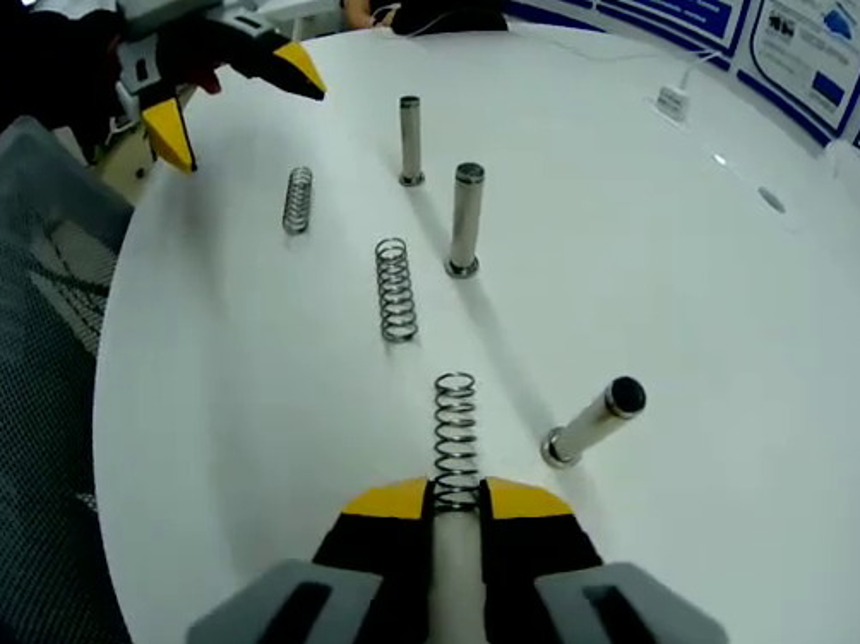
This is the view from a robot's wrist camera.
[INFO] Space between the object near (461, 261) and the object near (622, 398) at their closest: 82 mm
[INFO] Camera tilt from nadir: 33°
